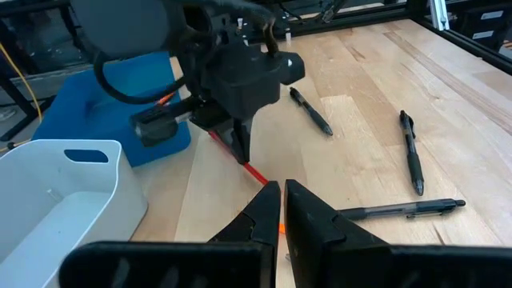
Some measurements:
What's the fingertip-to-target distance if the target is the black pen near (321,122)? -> ~0.257 m
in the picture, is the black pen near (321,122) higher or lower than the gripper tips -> higher
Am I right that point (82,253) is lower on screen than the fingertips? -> yes
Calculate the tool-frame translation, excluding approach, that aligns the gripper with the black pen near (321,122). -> right: 0.074 m, then down: 0.034 m
